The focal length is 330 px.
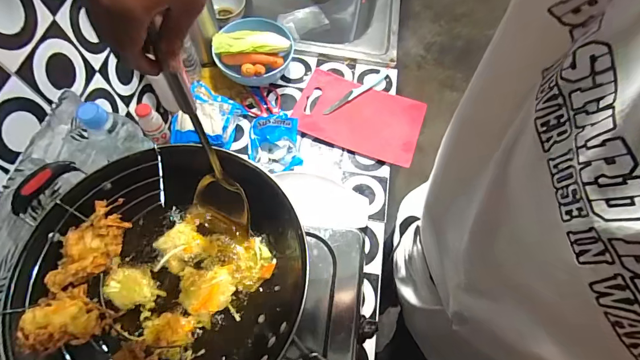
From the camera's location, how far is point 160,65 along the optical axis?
25.7cm

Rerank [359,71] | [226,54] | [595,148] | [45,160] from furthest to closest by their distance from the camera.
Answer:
[359,71] → [226,54] → [45,160] → [595,148]

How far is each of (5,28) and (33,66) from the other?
6.2 centimetres

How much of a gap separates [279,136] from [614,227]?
1.845ft

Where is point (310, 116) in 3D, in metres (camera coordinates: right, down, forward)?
(-0.021, -0.141, 0.731)

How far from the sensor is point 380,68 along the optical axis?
81.2cm

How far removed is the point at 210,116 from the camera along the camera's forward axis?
65.7 centimetres

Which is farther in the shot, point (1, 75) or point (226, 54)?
point (226, 54)

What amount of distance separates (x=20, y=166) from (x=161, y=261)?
207mm

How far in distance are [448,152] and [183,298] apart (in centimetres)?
36.2

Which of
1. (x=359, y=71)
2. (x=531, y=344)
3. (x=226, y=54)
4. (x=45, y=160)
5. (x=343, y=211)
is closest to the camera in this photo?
(x=531, y=344)

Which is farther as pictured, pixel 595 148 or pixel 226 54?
pixel 226 54

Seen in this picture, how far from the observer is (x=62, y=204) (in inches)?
15.31

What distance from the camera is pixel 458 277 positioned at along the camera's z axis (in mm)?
349

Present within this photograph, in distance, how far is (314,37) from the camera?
84.8 centimetres

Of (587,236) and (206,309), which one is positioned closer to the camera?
(587,236)

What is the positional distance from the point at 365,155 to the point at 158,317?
478 millimetres

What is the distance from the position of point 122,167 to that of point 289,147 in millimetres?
331

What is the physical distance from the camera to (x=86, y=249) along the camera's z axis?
0.35 meters

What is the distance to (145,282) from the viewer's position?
16.44 inches

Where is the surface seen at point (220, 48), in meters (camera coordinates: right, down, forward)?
(-0.217, -0.287, 0.716)

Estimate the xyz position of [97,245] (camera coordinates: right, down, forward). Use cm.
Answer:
(-24.1, 7.1, 35.6)

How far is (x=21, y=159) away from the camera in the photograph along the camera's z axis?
0.41 meters
